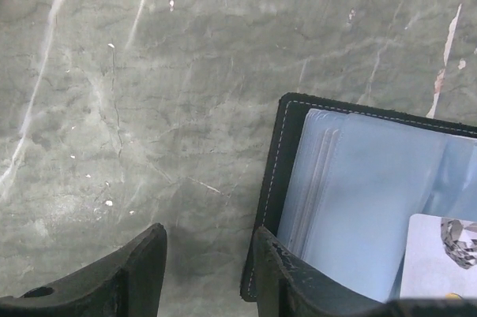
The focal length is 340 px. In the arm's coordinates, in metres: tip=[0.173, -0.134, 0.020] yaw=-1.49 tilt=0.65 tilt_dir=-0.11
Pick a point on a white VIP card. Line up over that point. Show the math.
White VIP card: pixel (471, 260)
Spot straight below the gripper: (205, 219)
Error right in the picture ≈ 0.111 m
Error up in the picture ≈ -0.009 m
Picture right, in the arm's axes = (cos(yaw), sin(yaw)) = (cos(-1.49), sin(-1.49)) = (0.081, -0.997)
Picture up, in the arm's axes = (-sin(yaw), cos(yaw)) = (0.997, 0.081)
Move = error right × picture right + error up × picture up = 0.111 × (0.081, -0.997) + (-0.009) × (0.997, 0.081) = (0.000, -0.111) m
New position = tip + move = (0.173, -0.134) + (0.000, -0.111) = (0.173, -0.245) m
Distance to move = √(0.000² + (-0.111)²) = 0.111 m
Already lined up (within 0.02 m)? 0.111 ≥ 0.02, so no
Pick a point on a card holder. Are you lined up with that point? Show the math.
Card holder: pixel (297, 102)
Spot straight below the gripper: (205, 219)
Error right in the picture ≈ 0.041 m
Error up in the picture ≈ 0.055 m
Picture right, in the arm's axes = (cos(yaw), sin(yaw)) = (cos(-1.49), sin(-1.49)) = (0.081, -0.997)
Picture up, in the arm's axes = (-sin(yaw), cos(yaw)) = (0.997, 0.081)
Move = error right × picture right + error up × picture up = 0.041 × (0.081, -0.997) + 0.055 × (0.997, 0.081) = (0.058, -0.036) m
New position = tip + move = (0.173, -0.134) + (0.058, -0.036) = (0.231, -0.170) m
Distance to move = √(0.058² + (-0.036)²) = 0.068 m
Lined up (within 0.02 m)? 0.068 ≥ 0.02, so no
